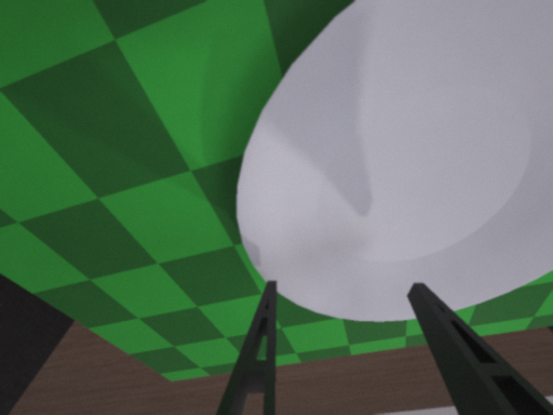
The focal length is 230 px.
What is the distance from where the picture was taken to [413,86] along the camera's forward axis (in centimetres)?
8.5

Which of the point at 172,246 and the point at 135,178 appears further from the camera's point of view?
the point at 172,246

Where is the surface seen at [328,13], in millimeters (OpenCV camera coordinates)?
(18, -65, 77)

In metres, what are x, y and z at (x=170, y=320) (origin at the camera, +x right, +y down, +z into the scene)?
(-0.088, 0.093, 0.188)

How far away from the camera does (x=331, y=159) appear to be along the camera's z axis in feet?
0.338

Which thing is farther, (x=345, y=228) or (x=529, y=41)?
(x=345, y=228)

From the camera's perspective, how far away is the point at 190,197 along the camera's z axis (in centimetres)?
11.8

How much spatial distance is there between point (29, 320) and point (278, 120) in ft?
1.670

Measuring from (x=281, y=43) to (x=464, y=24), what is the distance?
0.057 meters

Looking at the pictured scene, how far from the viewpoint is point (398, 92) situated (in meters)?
0.086

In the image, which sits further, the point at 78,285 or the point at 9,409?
the point at 9,409

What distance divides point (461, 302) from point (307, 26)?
174 millimetres

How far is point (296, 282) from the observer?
13.3cm

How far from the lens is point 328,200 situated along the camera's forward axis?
0.116 meters

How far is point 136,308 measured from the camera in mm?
177

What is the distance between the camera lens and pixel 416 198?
0.383ft

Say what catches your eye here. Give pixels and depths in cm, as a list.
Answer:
- plate (406, 159): 10.4 cm
